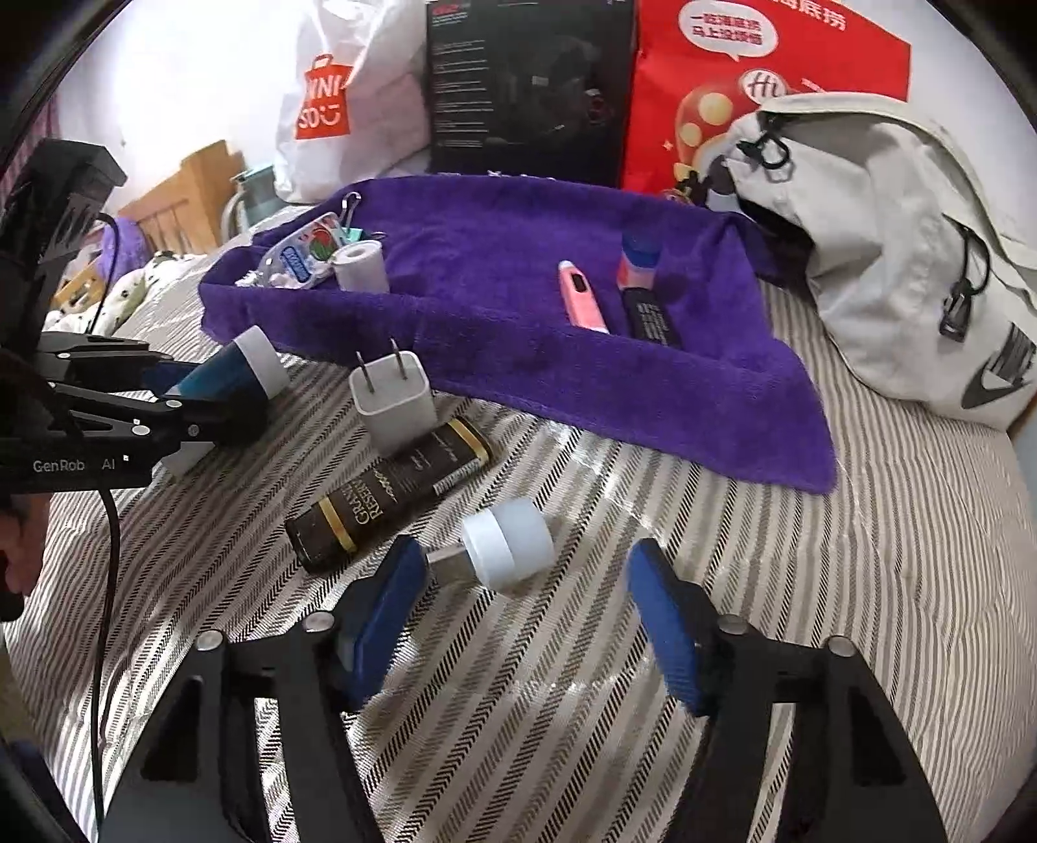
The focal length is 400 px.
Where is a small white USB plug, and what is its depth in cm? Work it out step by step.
Location: (503, 542)
Edge pixels: (475, 513), (506, 589)
Apparent span = √((506 − 475)² + (589 − 513)²) = 82 px
Real span ≈ 2.3 cm
Depth = focal length × real span ÷ apparent span = 400 × 2.3 ÷ 82 = 11.2 cm
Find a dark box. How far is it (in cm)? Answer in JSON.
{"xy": [389, 493], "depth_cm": 12.6}
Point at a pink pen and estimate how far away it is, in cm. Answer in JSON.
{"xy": [584, 299], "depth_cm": 18.1}
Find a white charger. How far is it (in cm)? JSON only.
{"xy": [393, 399], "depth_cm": 12.9}
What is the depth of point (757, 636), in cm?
6.6
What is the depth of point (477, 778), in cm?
7.8
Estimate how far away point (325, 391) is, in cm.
17.0
